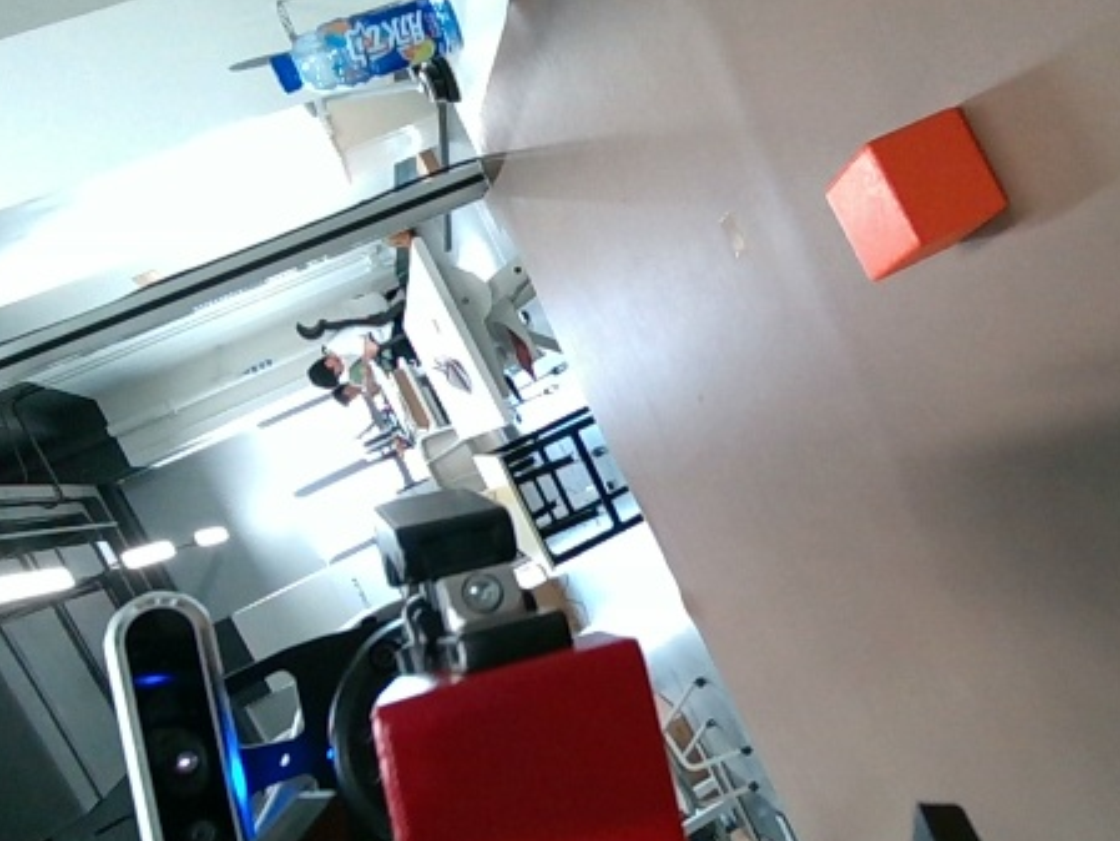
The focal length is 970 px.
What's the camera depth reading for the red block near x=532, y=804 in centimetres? I'd say 19.6 cm.
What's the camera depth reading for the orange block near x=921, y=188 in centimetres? I'd say 40.2 cm.
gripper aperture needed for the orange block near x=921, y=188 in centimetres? The orange block near x=921, y=188: about 6.6 cm.
